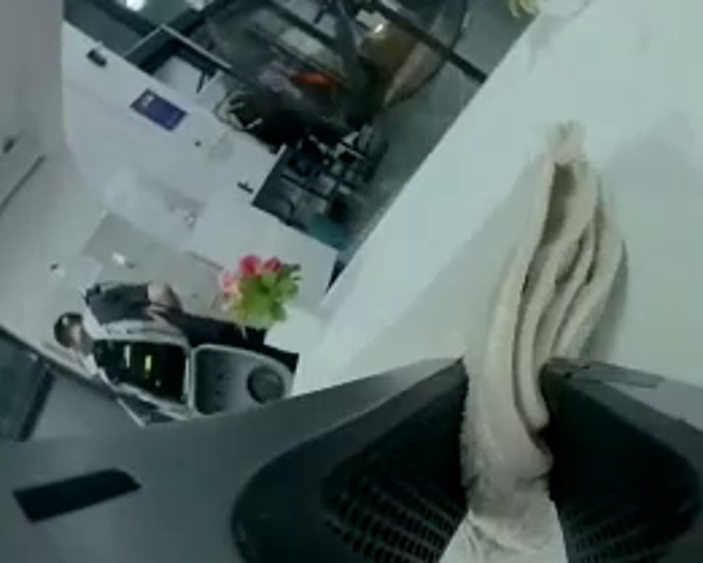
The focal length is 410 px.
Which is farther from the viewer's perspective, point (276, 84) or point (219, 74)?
point (219, 74)

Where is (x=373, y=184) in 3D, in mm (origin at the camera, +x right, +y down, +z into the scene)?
(150, -764, 3291)

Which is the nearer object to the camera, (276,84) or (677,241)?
(677,241)

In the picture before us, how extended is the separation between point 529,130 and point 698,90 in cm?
15.3

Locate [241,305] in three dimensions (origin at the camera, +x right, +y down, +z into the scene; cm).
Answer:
(-15.0, 3.5, 60.0)

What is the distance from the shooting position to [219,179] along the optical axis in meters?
3.593

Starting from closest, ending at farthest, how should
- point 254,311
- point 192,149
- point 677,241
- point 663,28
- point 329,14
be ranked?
point 677,241 → point 663,28 → point 254,311 → point 329,14 → point 192,149

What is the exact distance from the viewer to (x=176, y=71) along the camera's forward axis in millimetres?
4290

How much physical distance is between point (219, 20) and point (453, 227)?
1.118 meters

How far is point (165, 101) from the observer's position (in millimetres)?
3676

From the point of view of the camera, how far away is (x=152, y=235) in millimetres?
2889

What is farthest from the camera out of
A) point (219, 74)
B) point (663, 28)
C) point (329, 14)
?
point (219, 74)

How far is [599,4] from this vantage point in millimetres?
234

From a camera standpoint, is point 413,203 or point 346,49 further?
point 346,49

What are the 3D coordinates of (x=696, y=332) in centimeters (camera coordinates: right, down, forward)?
(11.6, 2.6, 11.2)

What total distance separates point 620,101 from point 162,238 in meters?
3.090

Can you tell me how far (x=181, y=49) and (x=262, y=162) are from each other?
194.7cm

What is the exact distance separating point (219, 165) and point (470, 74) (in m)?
2.909

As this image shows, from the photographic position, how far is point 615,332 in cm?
14.9

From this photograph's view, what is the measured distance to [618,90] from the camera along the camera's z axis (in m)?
0.187

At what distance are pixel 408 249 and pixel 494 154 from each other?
0.475 ft

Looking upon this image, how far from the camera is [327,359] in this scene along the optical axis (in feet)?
1.821

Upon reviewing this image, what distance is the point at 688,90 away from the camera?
13.3cm
